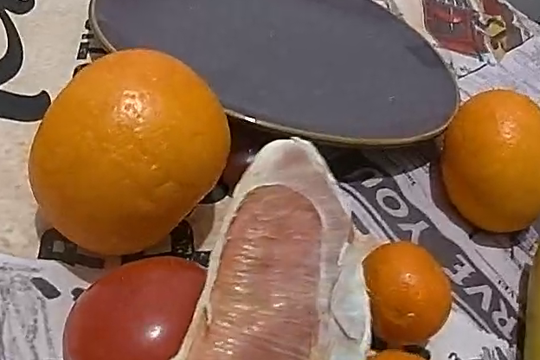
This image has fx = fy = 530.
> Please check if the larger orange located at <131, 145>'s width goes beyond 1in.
yes
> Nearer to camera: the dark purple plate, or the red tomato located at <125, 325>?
red tomato
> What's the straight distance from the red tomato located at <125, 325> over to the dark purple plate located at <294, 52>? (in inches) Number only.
8.0
